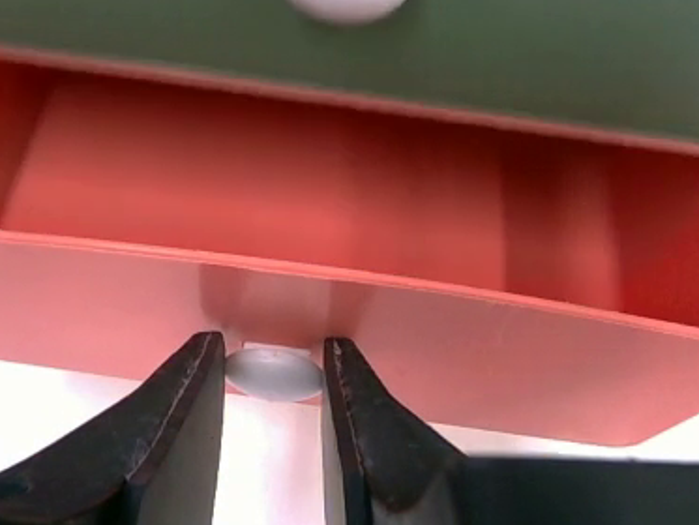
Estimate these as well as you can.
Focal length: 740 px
3D dist the point at column 203, row 449 to the point at column 270, row 261: 3.4 centimetres.
camera-to-point at column 72, row 321 distance: 15.2 centimetres.
sensor-to-point at column 109, row 173 distance: 20.7 centimetres.
